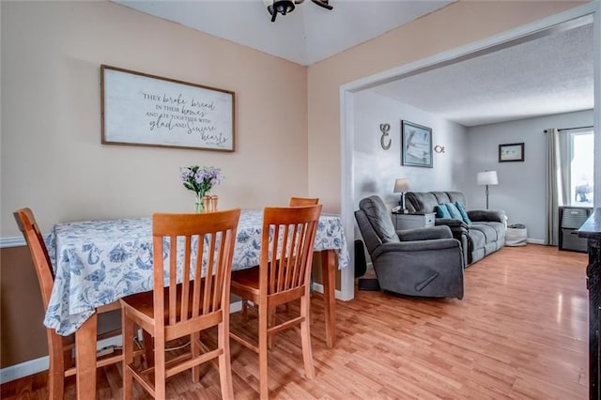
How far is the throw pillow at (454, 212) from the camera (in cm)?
479.3
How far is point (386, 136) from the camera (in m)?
4.379
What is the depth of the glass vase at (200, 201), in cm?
200.2
